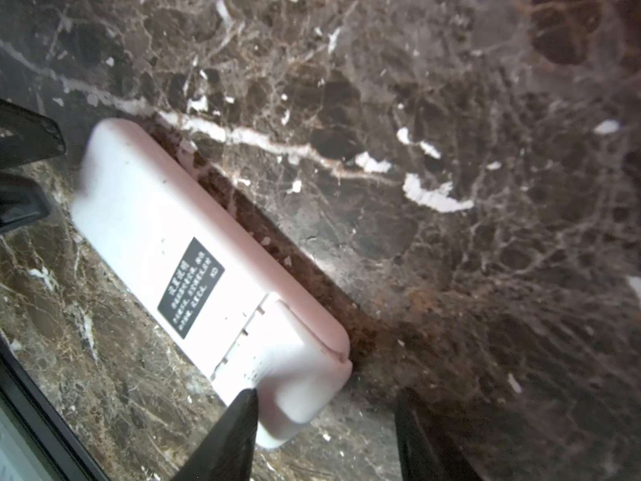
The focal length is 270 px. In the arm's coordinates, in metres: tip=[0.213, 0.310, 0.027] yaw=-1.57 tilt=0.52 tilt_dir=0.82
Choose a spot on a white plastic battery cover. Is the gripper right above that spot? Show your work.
White plastic battery cover: pixel (265, 339)
Going straight down, the gripper lands at: (321, 404)
Error right in the image ≈ -0.019 m
Error up in the image ≈ 0.022 m
Image right, in the arm's axes = (cos(yaw), sin(yaw)) = (cos(-1.57), sin(-1.57)) = (0.001, -1.000)
Image up, in the arm's axes = (-sin(yaw), cos(yaw)) = (1.000, 0.001)
Move = error right × image right + error up × image up = -0.019 × (0.001, -1.000) + 0.022 × (1.000, 0.001) = (0.022, 0.019) m
New position = tip + move = (0.213, 0.310) + (0.022, 0.019) = (0.235, 0.329) m
Distance to move = √(0.022² + 0.019²) = 0.029 m
Lined up (within 0.02 m)? 0.029 ≥ 0.02, so no
